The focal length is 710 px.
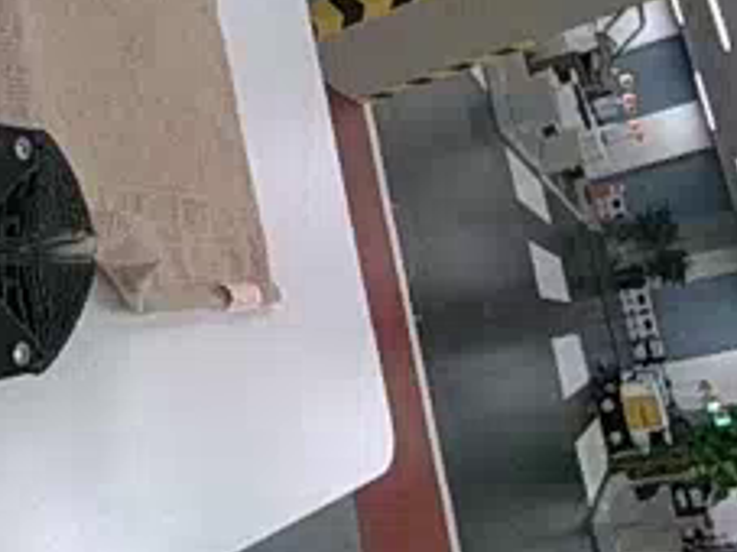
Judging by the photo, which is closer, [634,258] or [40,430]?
[40,430]

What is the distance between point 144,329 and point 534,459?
15.429ft

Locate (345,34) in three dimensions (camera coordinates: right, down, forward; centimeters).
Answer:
(-8.4, -86.3, 247.7)

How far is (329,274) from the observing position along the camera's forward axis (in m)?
0.587

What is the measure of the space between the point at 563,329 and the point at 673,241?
7.333 metres

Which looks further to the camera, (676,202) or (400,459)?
(676,202)

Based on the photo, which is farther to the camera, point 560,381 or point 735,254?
point 735,254

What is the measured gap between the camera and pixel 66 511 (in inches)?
11.72

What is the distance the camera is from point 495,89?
265.29 inches

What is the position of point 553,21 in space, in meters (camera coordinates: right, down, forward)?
(0.707, -0.980, 2.705)

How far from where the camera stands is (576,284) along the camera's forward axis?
29.542 feet

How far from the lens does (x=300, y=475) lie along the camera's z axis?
472 mm

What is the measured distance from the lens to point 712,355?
43.910ft

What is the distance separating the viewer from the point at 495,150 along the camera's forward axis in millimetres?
6262

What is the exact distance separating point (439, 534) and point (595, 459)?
4.608 meters

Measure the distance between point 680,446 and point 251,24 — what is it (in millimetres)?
8617

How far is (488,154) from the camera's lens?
5.915 metres

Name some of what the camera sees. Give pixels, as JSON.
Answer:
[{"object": "towel", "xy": [134, 73]}]
